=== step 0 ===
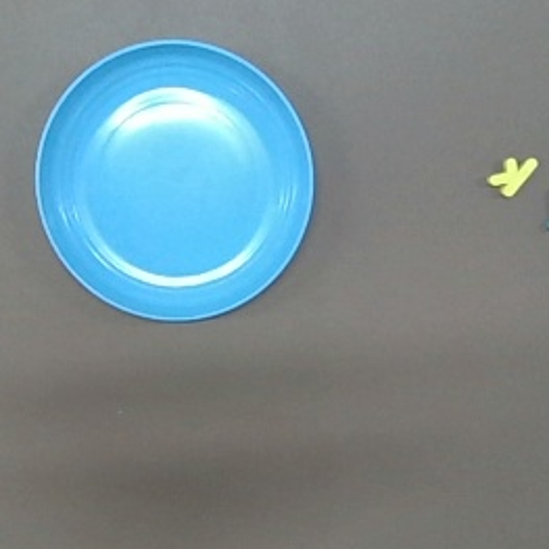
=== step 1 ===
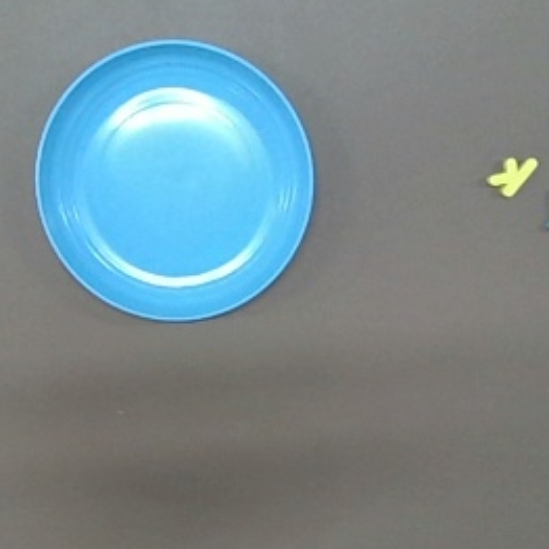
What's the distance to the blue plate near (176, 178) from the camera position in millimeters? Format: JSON {"answer_mm": 591}
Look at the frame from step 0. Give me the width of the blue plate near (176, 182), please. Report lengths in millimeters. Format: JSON {"answer_mm": 199}
